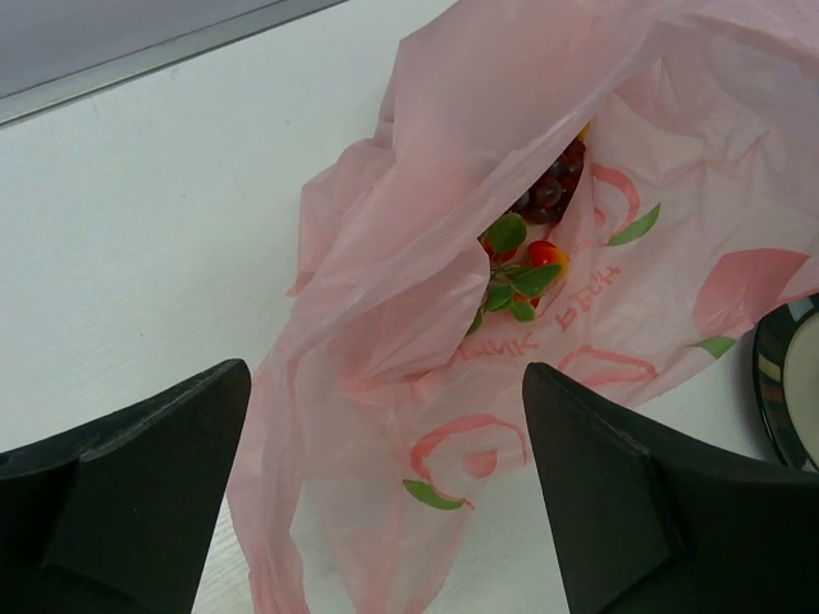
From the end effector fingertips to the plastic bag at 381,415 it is 0.15 m.
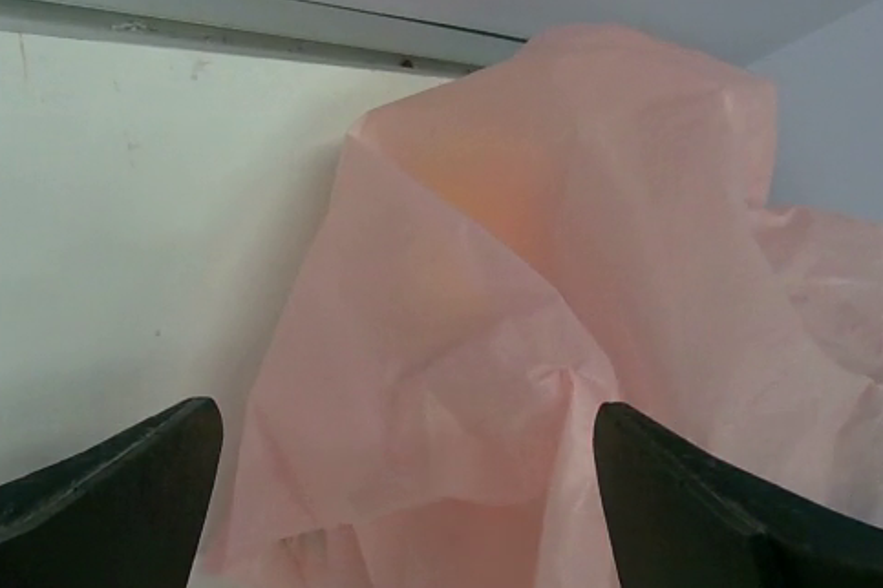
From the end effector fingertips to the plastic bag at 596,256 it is 0.11 m.
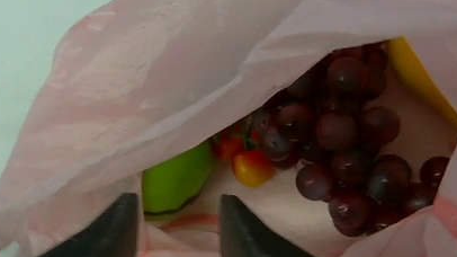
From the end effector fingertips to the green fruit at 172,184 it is 0.11 m.
